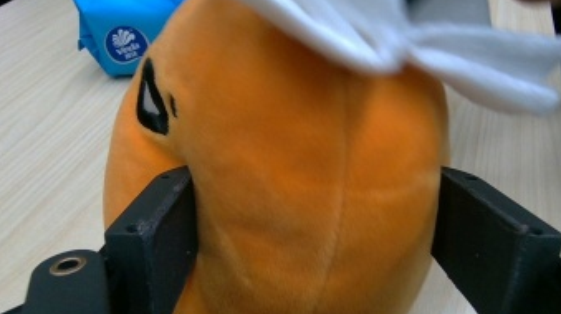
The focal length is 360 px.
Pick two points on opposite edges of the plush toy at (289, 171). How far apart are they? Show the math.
True size ≈ 8.7 cm
Endpoints: (123, 106), (432, 227)
Size in the image = √((432 − 123)² + (227 − 106)²) = 332 px
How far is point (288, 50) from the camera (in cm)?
6.9
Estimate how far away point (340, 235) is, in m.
0.081
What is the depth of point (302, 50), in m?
0.069
